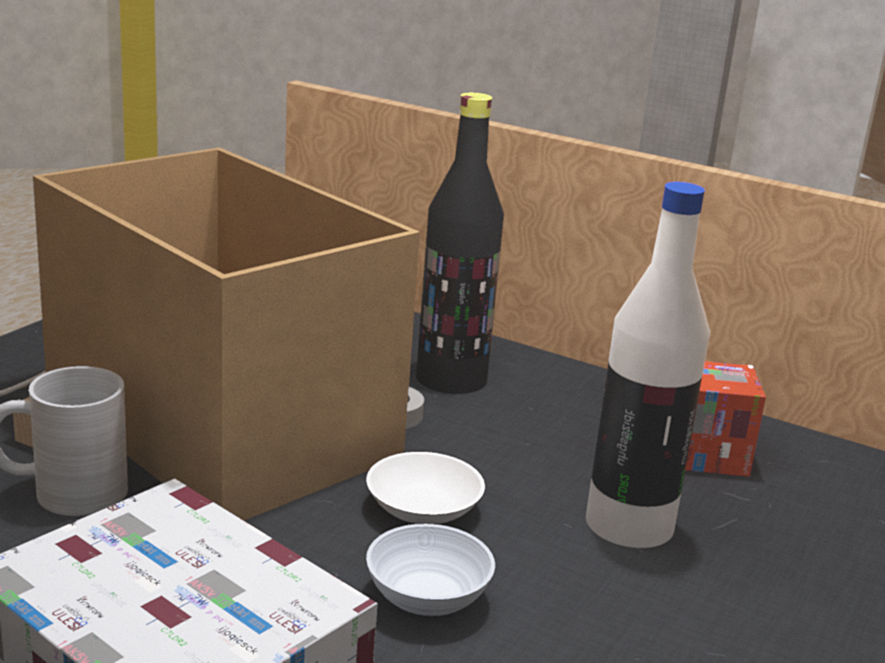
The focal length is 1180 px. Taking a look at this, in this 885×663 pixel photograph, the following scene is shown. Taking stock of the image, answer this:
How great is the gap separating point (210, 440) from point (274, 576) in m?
0.166

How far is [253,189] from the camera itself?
3.816 feet

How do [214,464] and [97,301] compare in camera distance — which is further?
[97,301]

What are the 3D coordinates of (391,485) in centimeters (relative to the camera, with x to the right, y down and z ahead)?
(-4.4, 13.4, 103.1)

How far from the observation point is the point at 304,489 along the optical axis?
3.344 ft

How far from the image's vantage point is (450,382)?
47.90 inches

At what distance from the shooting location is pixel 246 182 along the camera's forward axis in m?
1.169

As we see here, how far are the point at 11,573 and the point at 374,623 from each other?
0.811 feet

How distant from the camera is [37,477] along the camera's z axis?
3.186ft

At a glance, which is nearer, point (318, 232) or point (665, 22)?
point (318, 232)

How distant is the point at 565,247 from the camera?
1.481m

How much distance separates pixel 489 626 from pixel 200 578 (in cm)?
21.7

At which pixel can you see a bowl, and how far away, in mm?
[425,487], 1041 mm

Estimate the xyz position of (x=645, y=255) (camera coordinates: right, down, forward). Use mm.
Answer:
(245, -92, 1431)

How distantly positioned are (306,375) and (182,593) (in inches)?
9.27

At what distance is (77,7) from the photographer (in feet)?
13.747

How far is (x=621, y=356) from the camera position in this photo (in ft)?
3.074

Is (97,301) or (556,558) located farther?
(97,301)
